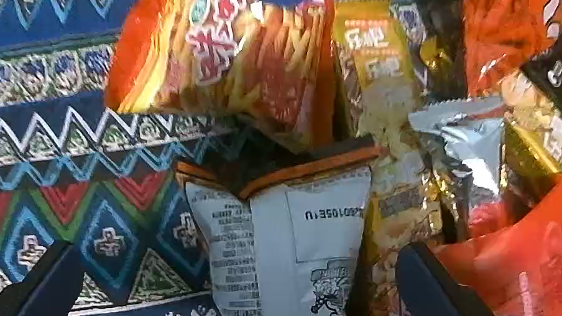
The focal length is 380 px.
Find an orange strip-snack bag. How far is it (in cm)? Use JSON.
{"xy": [199, 46], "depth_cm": 14.5}
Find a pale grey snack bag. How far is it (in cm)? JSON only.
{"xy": [282, 251], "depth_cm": 11.8}
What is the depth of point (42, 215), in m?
0.154
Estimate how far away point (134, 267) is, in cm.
15.8
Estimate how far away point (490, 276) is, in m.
0.113
